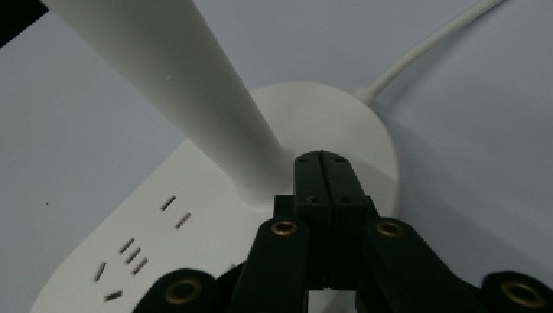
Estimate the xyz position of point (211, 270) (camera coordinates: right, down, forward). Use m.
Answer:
(-0.024, 0.042, 0.117)

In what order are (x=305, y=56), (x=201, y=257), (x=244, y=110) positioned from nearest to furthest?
(x=244, y=110) → (x=201, y=257) → (x=305, y=56)

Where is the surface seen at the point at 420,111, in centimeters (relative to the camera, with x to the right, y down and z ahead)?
(7.2, -2.2, 15.3)

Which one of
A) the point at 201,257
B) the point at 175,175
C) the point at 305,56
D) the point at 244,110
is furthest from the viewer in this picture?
the point at 305,56

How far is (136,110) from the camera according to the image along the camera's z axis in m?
0.227

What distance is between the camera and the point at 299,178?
0.086 metres

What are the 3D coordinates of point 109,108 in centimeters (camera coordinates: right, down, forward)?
(-12.5, -3.6, 23.8)

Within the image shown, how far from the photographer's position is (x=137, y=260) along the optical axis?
5.11 inches

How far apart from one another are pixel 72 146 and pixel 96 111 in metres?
0.031

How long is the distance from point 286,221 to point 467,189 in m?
0.098

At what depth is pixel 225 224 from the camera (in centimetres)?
12.4

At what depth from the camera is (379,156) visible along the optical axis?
0.385 ft

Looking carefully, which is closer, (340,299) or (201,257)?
(340,299)

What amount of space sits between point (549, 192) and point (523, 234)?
21 millimetres

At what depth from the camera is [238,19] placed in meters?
0.238

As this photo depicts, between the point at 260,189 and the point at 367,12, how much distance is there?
0.493 ft

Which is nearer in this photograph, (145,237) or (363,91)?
(145,237)

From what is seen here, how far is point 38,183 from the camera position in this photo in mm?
224

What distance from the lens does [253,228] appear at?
0.119 metres

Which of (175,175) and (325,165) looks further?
(175,175)

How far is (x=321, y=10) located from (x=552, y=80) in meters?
0.137

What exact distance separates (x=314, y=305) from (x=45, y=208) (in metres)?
0.201

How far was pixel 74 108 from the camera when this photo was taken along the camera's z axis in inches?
9.99
